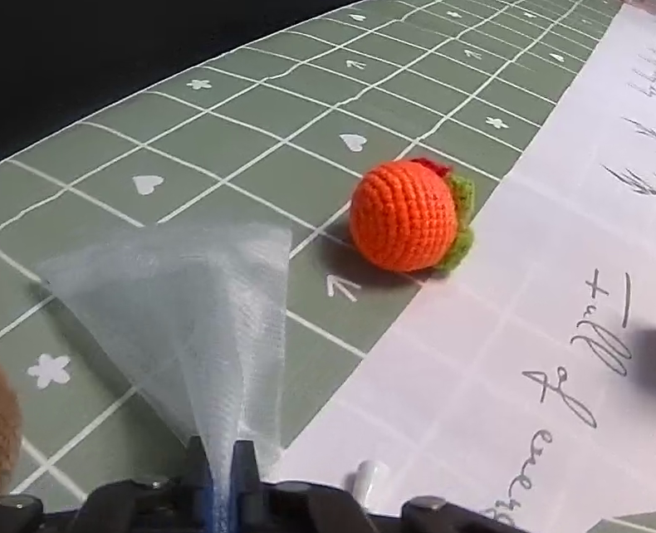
Query: Is it the case that the point at (593, 36) lies farther from the camera than the point at (249, 134)? Return a boolean.
Result: true
Query: Is it the case that the point at (527, 359) lies farther from the camera than the point at (223, 188)? Return a boolean.
Result: false
Query: Is it the case that the point at (73, 67) lies farther from the camera than the point at (138, 223)? Return a boolean.
Result: true
Query: Depth reading at the point at (305, 197) (centimeters)?
Result: ~26.8 cm
Query: Report the point-to-point distance between the point at (249, 134) and the point at (593, 36). In centimeters, please.
Result: ~45.3 cm
Query: Checking: how far is the point at (138, 223) from the point at (305, 197) (centimeters)?
Result: ~7.3 cm
Query: how far between the point at (527, 359) and the point at (223, 188)
In centimeters, please.
Result: ~14.3 cm
